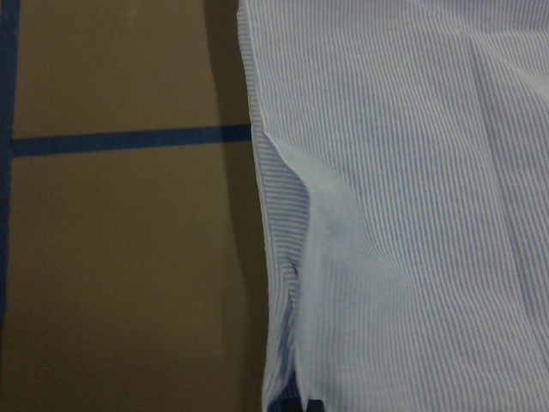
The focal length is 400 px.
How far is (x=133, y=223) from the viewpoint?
0.193 meters

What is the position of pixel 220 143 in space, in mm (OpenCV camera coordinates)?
(-29, -34, 212)

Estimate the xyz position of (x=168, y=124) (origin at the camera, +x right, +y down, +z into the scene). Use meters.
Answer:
(-0.056, -0.044, 0.212)

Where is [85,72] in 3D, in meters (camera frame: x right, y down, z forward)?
(-0.102, -0.073, 0.215)

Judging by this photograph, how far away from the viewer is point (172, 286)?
0.185 meters

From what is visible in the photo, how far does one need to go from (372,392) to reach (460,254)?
0.079m

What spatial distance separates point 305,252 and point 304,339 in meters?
0.036

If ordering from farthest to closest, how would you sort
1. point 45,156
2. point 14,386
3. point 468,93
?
point 468,93, point 45,156, point 14,386

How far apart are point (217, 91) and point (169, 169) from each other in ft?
0.176

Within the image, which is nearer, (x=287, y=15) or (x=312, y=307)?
(x=312, y=307)

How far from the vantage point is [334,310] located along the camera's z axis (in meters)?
0.172

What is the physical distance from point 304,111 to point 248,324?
0.365 ft

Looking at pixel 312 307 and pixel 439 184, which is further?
pixel 439 184

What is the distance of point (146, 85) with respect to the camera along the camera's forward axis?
217 millimetres

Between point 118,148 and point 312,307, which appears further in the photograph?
point 118,148

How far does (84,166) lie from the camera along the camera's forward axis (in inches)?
7.81

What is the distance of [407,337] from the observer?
17.5 cm

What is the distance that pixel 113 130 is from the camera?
20.7 cm

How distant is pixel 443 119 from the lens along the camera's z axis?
0.710 ft

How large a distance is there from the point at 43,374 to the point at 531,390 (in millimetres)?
208

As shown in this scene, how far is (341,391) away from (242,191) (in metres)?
0.103

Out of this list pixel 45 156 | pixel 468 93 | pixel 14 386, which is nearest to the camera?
pixel 14 386

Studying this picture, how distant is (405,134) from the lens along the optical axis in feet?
0.686
